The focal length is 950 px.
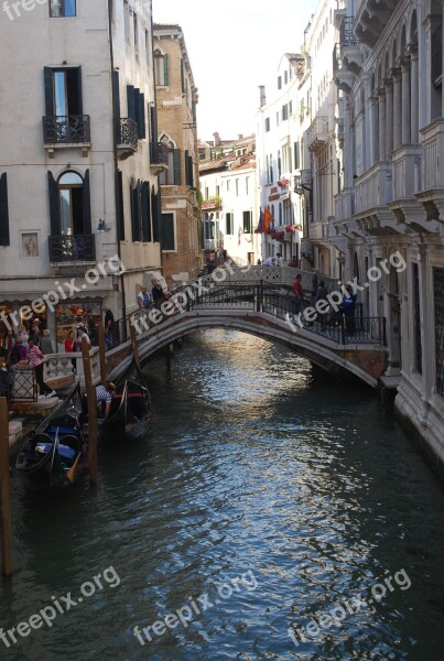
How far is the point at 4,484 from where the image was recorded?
9.36m

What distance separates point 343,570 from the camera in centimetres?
952

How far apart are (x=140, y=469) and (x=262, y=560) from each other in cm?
418

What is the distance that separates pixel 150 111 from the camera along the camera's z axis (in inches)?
995

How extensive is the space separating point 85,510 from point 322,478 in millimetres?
3244

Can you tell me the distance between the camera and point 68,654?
799 centimetres

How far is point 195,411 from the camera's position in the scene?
17.9 m

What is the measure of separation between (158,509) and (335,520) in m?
2.21

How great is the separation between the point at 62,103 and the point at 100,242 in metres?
2.98

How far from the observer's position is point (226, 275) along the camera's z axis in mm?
30047

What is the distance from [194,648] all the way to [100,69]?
14.2m

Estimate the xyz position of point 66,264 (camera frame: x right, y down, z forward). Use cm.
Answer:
(-320, -135, 1950)

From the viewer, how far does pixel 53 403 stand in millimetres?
14891

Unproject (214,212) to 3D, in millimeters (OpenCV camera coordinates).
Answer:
(-479, -7351, 58688)

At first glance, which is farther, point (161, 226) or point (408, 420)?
point (161, 226)

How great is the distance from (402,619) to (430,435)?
4.68 meters

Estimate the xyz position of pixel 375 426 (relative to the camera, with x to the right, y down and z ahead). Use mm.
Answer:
(2532, 1594, 15633)

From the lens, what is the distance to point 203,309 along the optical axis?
20250 mm

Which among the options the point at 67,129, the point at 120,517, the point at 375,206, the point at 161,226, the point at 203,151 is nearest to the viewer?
the point at 120,517

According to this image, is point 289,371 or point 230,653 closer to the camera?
point 230,653

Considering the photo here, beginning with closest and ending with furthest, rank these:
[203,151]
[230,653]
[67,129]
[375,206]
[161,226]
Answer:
[230,653] < [375,206] < [67,129] < [161,226] < [203,151]

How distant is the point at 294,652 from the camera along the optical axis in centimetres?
790

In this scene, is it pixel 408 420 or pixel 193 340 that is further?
pixel 193 340
